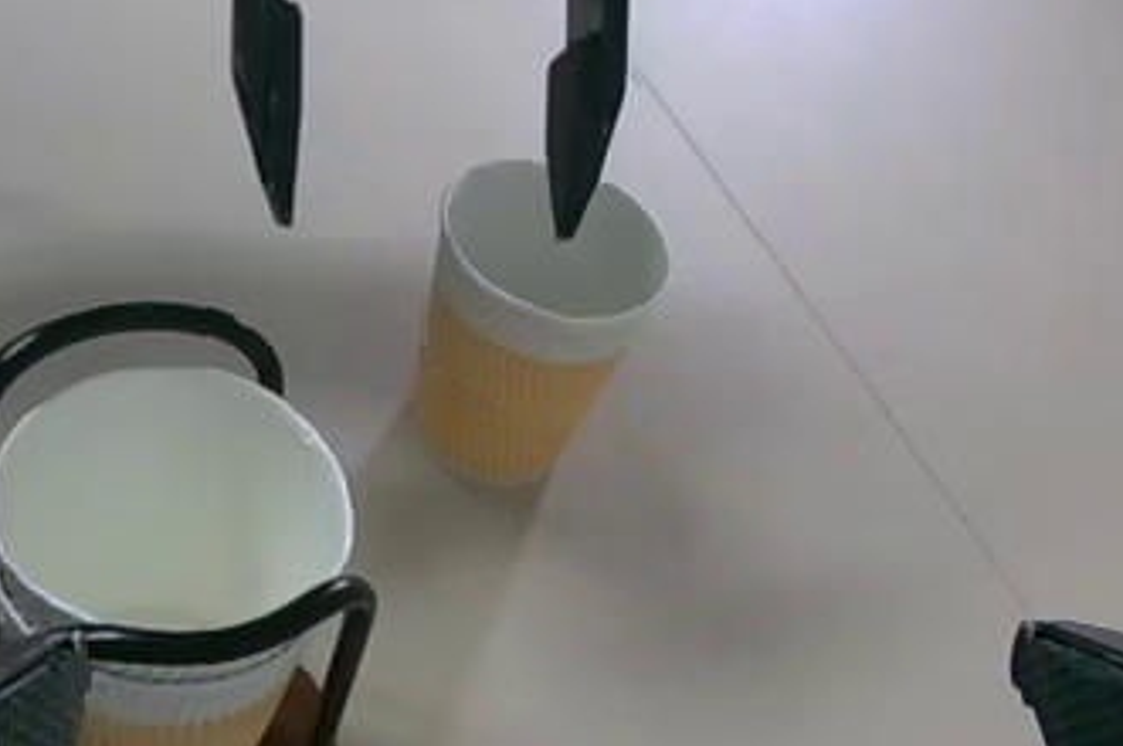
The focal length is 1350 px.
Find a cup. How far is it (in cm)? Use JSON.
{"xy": [534, 320], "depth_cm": 37.3}
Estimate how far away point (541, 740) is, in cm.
38.2
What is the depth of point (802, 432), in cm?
48.6
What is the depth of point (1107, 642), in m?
0.094
